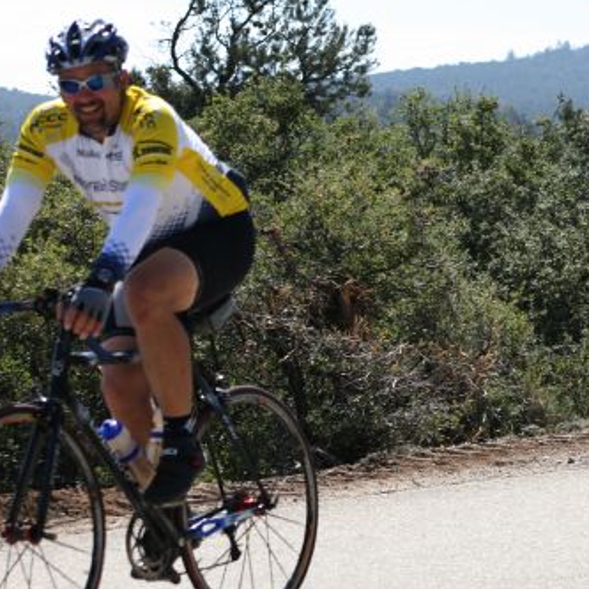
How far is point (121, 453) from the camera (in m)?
5.322
